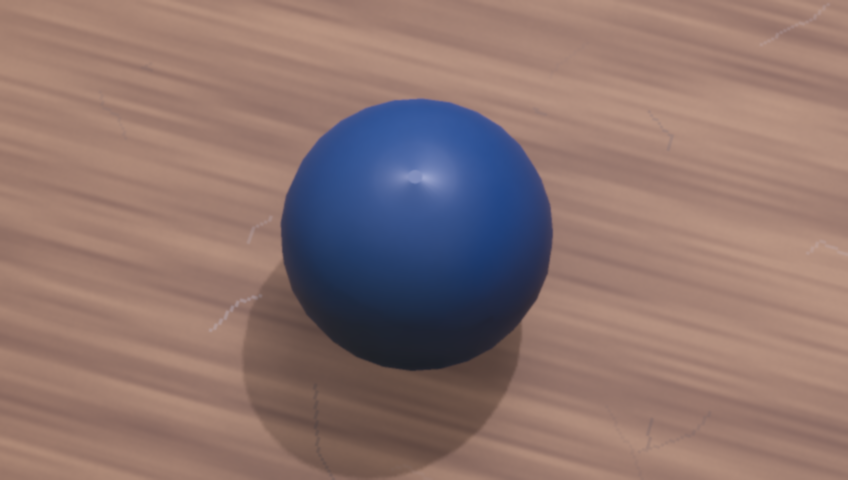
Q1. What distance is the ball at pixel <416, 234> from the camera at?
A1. 56.4 cm.

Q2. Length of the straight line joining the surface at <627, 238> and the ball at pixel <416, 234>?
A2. 7.5 cm.

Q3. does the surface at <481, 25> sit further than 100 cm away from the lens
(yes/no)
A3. No.

